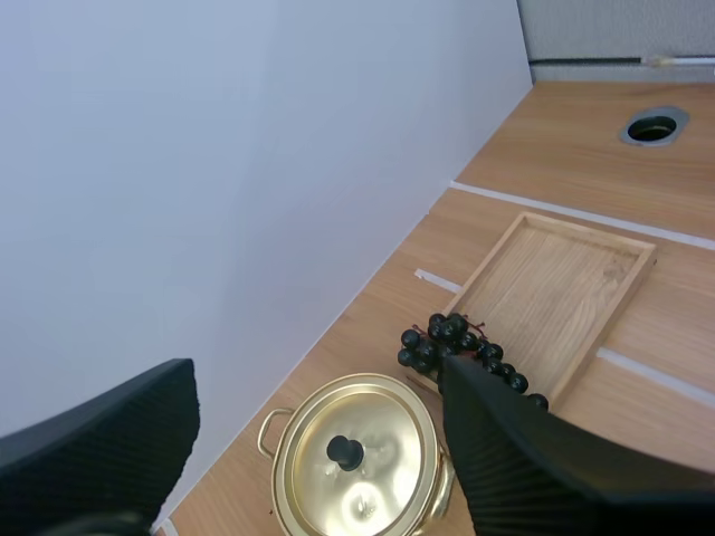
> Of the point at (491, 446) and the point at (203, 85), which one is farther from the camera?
The point at (203, 85)
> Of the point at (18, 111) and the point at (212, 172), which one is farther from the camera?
The point at (212, 172)
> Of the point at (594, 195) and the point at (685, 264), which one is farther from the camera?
The point at (594, 195)
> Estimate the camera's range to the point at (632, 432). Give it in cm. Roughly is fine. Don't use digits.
Thirty-nine centimetres
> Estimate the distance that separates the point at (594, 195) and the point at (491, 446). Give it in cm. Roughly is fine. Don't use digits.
Fifty-seven centimetres
